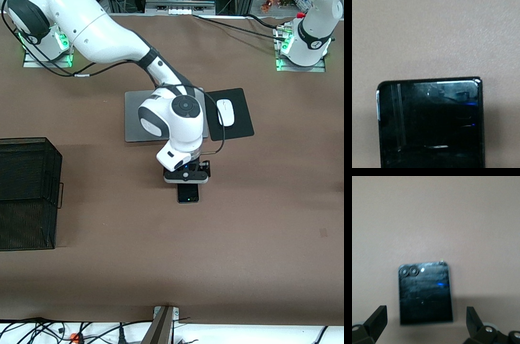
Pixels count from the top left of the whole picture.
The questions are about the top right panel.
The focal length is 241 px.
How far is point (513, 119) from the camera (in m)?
0.162
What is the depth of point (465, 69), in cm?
16.3
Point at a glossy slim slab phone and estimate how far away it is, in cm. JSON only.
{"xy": [430, 162], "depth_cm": 15.1}
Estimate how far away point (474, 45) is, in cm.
16.1
